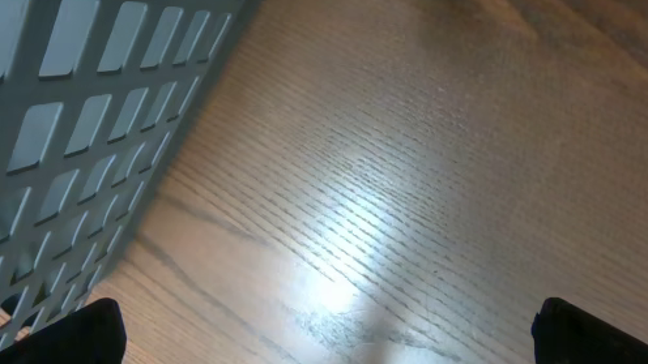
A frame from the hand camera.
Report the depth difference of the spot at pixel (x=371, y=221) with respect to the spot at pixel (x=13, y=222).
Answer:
Approx. 10.4 centimetres.
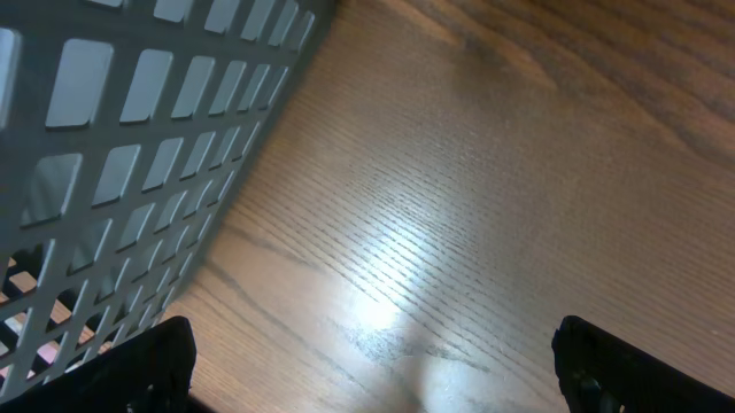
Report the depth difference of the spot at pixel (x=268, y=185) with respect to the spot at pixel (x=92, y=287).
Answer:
Approx. 10.9 centimetres.
